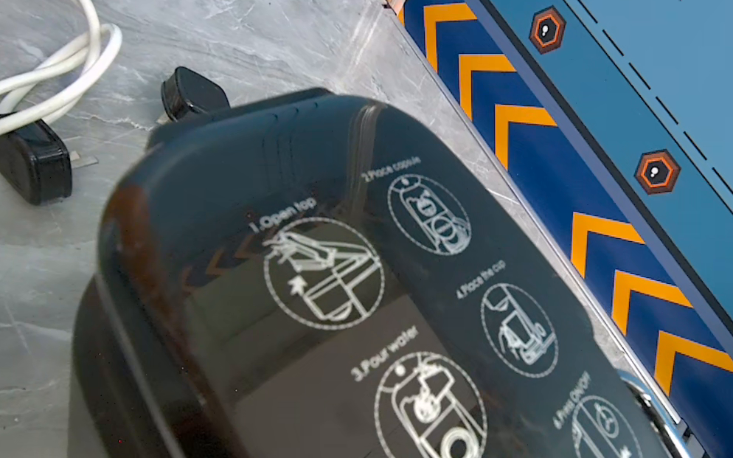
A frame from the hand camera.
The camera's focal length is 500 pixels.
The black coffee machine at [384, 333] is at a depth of 0.100m.
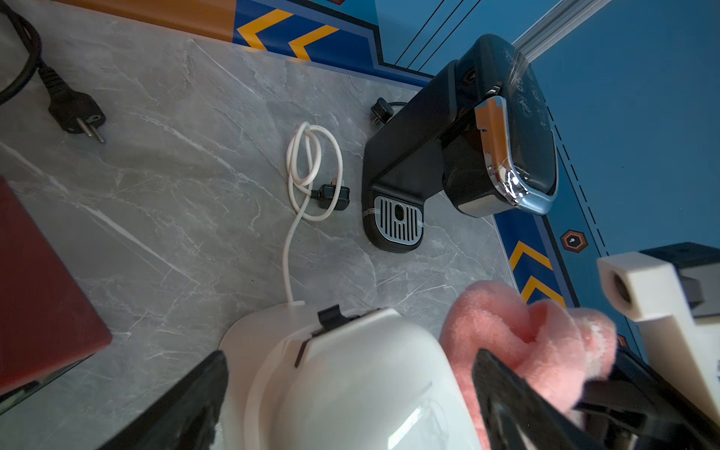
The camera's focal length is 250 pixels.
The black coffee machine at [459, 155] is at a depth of 0.287m.
